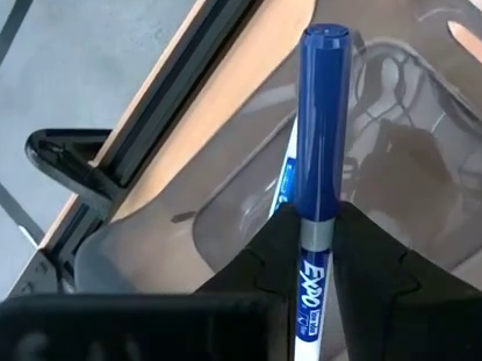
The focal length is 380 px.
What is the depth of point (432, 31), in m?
0.19
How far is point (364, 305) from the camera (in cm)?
7.4
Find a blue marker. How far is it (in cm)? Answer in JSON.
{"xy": [326, 37], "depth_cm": 7.7}
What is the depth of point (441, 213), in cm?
19.9
